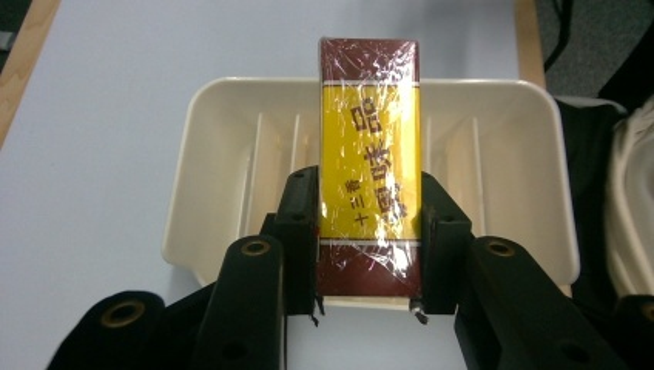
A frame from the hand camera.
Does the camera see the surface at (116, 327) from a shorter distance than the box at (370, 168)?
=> Yes
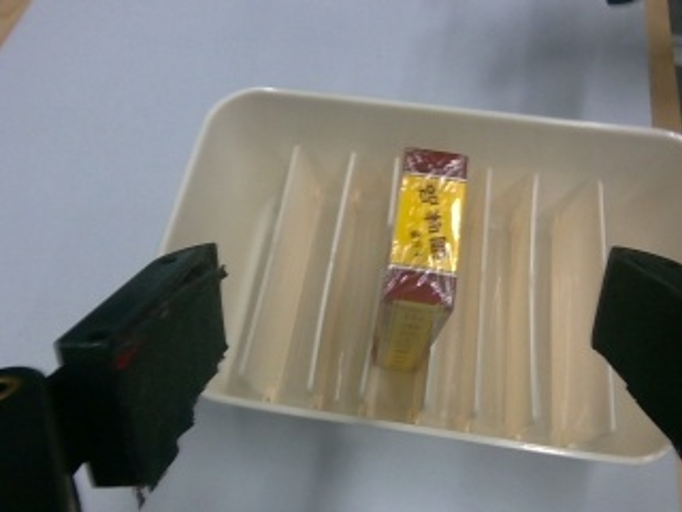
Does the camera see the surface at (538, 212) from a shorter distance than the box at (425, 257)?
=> No
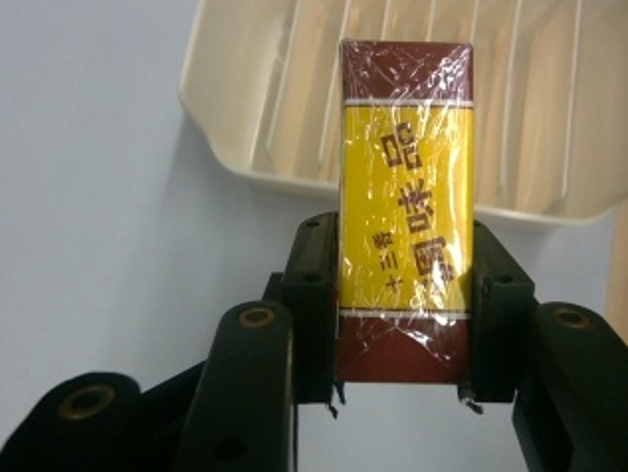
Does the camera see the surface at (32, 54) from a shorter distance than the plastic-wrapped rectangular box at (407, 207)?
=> No
